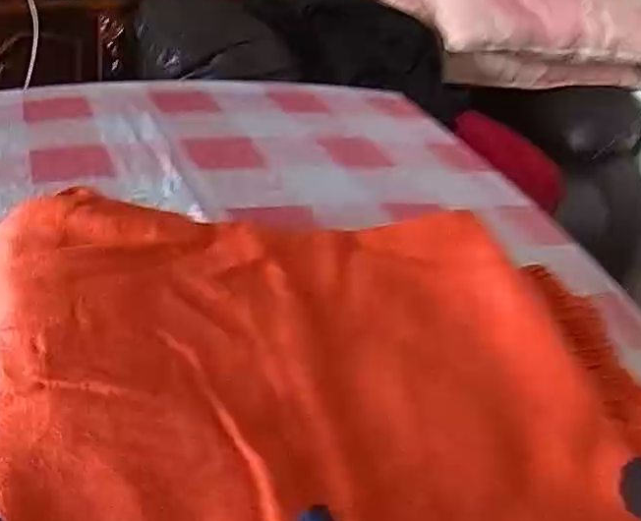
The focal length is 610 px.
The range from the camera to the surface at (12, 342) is 7.9 in.
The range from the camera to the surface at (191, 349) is 8.6 in.
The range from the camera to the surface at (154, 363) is 8.2 in.
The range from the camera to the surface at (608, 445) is 9.1 in.
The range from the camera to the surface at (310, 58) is 32.1 in.
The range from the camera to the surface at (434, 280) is 11.3 in.
